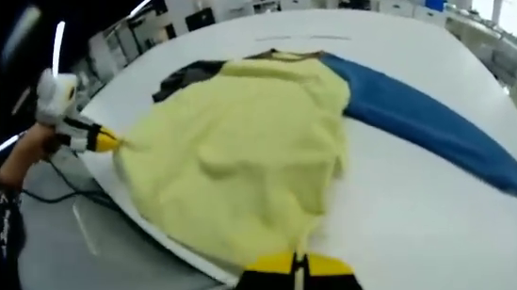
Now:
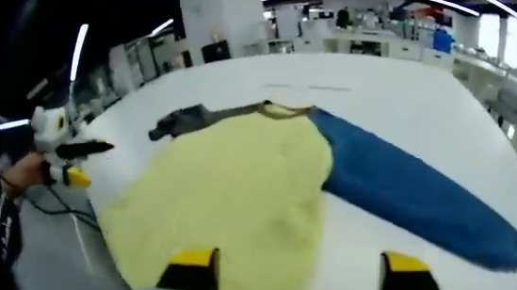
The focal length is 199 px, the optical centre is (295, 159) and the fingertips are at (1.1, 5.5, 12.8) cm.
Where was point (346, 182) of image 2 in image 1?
[365, 110]
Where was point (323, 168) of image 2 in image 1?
[342, 97]
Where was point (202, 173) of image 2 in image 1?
[223, 113]
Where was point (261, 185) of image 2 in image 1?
[285, 114]
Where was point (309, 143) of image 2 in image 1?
[325, 79]
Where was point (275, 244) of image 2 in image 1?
[306, 157]
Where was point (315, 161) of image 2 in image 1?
[334, 92]
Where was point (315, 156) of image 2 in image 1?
[333, 89]
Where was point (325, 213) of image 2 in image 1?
[349, 133]
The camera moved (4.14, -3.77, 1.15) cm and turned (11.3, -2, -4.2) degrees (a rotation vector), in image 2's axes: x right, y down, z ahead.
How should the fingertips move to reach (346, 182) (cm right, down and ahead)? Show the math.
Match in image 1: (365, 110)
Lens distortion: too large to triangulate
Estimated depth ≈ 23.2 cm
Right of the camera ≈ 6.1 cm
Down from the camera ≈ 2.8 cm
From the fingertips = (right, down, depth) - fingertips = (6.1, 2.8, 23.2) - (1.1, 5.5, 12.8) = (5.0, -2.7, 10.4) cm
Would closing now pinch that exact spot? no
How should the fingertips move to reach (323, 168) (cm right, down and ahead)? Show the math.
Match in image 1: (342, 97)
Lens distortion: too large to triangulate
Estimated depth ≈ 24.6 cm
Right of the camera = (x - centre x) × depth / focal length = (323 - 295) × 24.6 / 199 = 3.5 cm
Down from the camera = (y - centre y) × depth / focal length = (168 - 159) × 24.6 / 199 = 1.1 cm
From the fingertips = (right, down, depth) - fingertips = (3.5, 1.1, 24.6) - (1.1, 5.5, 12.8) = (2.4, -4.4, 11.8) cm
Would closing now pinch that exact spot? no
